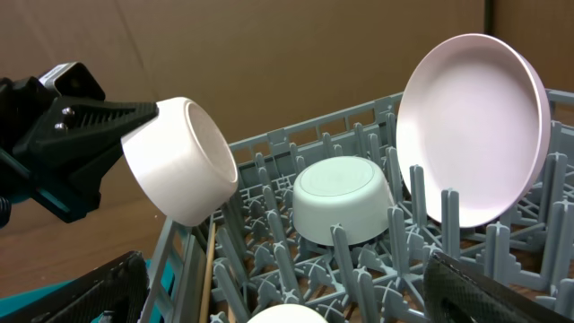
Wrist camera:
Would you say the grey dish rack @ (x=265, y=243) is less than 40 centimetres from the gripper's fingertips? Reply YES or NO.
YES
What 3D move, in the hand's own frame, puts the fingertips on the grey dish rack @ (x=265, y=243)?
2.4 centimetres to the left, 16.7 centimetres down, 20.7 centimetres forward
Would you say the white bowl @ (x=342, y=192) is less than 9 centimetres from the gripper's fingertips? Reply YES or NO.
NO
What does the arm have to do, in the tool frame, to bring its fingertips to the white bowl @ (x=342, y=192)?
5.5 centimetres to the right, 7.5 centimetres down, 17.4 centimetres forward
